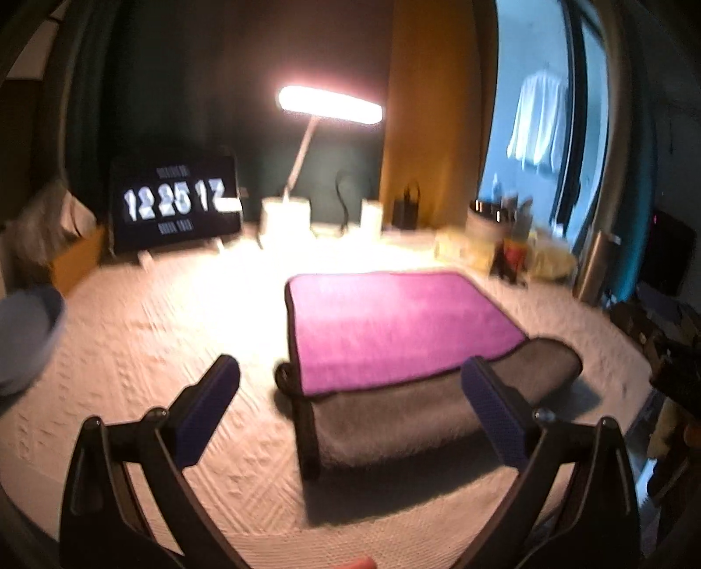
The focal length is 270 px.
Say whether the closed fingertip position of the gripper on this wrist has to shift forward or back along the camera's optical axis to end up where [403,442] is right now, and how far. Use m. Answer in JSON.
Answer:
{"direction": "forward", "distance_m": 0.020}

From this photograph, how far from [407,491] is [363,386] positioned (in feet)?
0.327

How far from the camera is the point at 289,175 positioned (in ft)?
1.615

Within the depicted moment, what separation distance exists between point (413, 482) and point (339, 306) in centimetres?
21.8

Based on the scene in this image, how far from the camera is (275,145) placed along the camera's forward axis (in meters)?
0.459

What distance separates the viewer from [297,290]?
1.131ft

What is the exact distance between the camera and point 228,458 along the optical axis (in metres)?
0.141

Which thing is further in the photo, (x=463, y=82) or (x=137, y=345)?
(x=463, y=82)

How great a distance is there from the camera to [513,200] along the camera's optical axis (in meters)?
0.552

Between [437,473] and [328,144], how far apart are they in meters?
0.529

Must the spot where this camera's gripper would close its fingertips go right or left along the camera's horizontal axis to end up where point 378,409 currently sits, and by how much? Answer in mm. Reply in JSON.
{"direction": "right", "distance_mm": 23}

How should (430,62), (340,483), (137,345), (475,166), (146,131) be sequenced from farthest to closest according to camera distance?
1. (475,166)
2. (430,62)
3. (146,131)
4. (137,345)
5. (340,483)

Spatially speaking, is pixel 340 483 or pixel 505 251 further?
pixel 505 251

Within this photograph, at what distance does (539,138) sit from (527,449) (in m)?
2.124

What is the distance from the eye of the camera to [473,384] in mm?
92

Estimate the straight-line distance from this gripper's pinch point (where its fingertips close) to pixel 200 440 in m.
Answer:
0.081

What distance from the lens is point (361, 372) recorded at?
231mm

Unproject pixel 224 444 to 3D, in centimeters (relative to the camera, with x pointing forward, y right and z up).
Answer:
(15.0, -8.7, -11.4)

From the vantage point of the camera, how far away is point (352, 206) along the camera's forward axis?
22.05 inches

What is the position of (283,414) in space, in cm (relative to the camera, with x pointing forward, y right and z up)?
(18.5, -5.0, -10.1)

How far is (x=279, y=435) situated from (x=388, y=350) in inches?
5.39

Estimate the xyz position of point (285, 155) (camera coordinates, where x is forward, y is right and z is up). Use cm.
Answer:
(47.1, -12.3, 25.0)

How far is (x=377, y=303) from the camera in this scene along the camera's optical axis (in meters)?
0.339

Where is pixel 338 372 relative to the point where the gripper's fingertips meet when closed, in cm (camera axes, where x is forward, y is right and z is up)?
(9.8, -0.8, -4.4)

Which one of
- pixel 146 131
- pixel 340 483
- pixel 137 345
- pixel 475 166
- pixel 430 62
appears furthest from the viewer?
pixel 475 166

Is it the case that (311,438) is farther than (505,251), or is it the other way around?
(505,251)

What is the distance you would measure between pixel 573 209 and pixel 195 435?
4.650 ft
